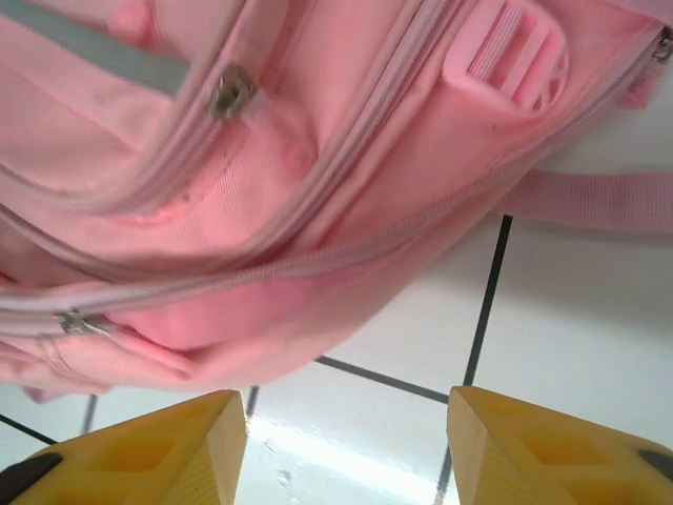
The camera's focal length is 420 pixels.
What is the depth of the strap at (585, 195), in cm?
17.8
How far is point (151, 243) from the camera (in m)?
0.15
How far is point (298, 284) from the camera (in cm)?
13.5
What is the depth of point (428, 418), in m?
0.19
